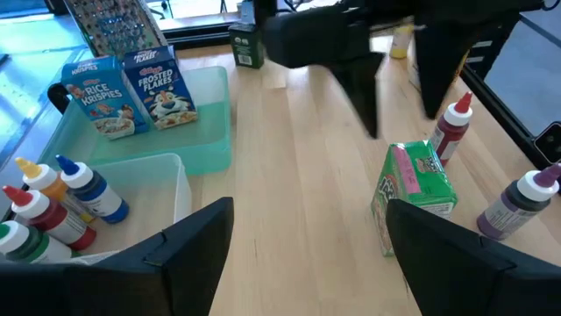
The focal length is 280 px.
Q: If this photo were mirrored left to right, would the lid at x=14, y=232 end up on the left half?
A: no
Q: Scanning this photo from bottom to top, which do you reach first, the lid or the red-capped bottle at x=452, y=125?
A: the lid
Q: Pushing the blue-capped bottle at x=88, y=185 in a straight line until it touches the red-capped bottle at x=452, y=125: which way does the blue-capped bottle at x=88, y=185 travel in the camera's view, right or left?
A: right
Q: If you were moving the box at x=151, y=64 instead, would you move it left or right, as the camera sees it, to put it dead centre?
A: right
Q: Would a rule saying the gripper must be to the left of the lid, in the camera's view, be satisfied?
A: no
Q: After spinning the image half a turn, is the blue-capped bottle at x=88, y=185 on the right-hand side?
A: yes
